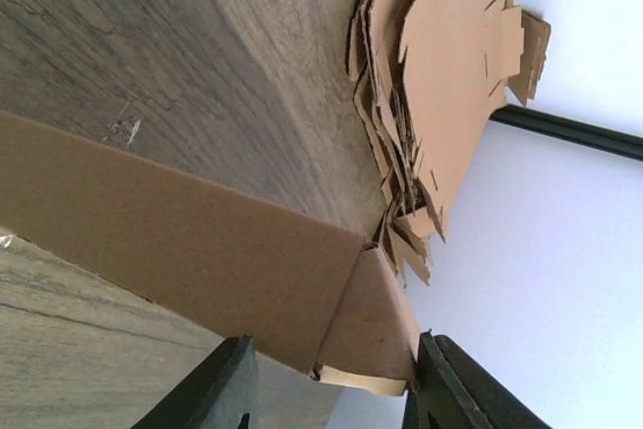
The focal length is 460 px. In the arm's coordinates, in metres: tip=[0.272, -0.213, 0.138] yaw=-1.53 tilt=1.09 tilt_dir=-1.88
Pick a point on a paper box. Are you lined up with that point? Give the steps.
Paper box: at (245, 266)
Going straight down, the gripper lands at: (337, 361)
Error right in the picture ≈ 0.006 m (measured in the arm's xy plane; from this camera angle, the point appears left of the landing spot)
Error up in the picture ≈ 0.010 m
Picture right, in the arm's axes = (cos(yaw), sin(yaw)) = (cos(-1.53), sin(-1.53)) = (0.041, -0.999)
Picture up, in the arm's axes = (-sin(yaw), cos(yaw)) = (0.999, 0.041)
Move = error right × picture right + error up × picture up = 0.006 × (0.041, -0.999) + 0.010 × (0.999, 0.041) = (0.010, -0.006) m
New position = tip + move = (0.272, -0.213) + (0.010, -0.006) = (0.282, -0.219) m
Length of the move = √(0.010² + (-0.006)²) = 0.012 m
Lined up (within 0.02 m)? 0.012 < 0.02, so yes
